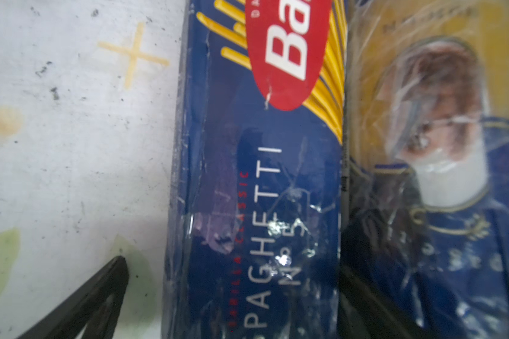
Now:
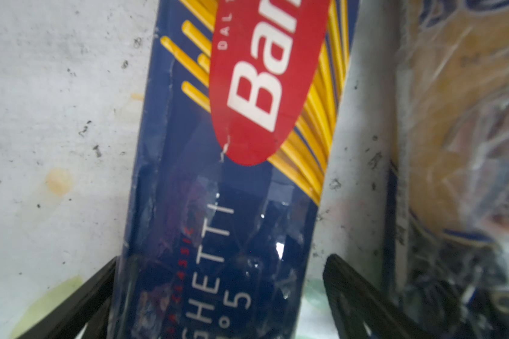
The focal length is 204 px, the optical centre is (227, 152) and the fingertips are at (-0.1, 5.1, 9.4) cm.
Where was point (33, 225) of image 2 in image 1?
out of view
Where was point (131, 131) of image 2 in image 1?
[94, 77]
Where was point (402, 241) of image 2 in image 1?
[345, 188]
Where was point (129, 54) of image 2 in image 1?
[101, 4]
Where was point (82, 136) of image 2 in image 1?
[39, 76]
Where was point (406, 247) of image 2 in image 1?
[348, 192]
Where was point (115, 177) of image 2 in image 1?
[72, 123]
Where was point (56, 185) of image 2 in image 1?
[1, 125]
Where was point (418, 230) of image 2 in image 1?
[356, 173]
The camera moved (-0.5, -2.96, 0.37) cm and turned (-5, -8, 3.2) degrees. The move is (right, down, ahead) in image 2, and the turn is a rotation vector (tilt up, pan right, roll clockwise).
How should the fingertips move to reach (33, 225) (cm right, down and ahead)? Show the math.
In image 1: out of view, so can't triangulate
Depth by eye ≈ 9.9 cm
Right of the camera ≈ -9.4 cm
Down from the camera ≈ 3.3 cm
Offset = (right, down, depth) - fingertips = (-9.4, 3.3, 9.9) - (-0.1, 5.1, 9.4) = (-9.3, -1.8, 0.5) cm
Between the fingers? no
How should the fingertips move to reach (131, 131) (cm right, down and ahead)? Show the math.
In image 1: (94, 77)
Lens distortion: small
Without the rotation = (94, 77) rotated by (5, 8, -3.2) degrees = (124, 69)
Shift in y = 69 - 131 = -62 px
Pixels from centre = 69 - 152 = -83 px
Depth = (focal length · move down - pixels from centre · move ahead) / shift = (204 · (-2.96) - (-83) · 0.37) / (-62) = (-603.84 - (-30.71)) / (-62) = -573.13 / (-62) = 9.2 cm
Right of the camera = (x - centre x) · depth / focal length = (131 - 227) · 9.2 / 204 = -4.3 cm
Down from the camera = (y - centre y) · depth / focal length = (131 - 152) · 9.2 / 204 = -0.9 cm
Offset = (right, down, depth) - fingertips = (-4.3, -0.9, 9.2) - (-0.1, 5.1, 9.4) = (-4.2, -6.0, -0.2) cm
Between the fingers? no
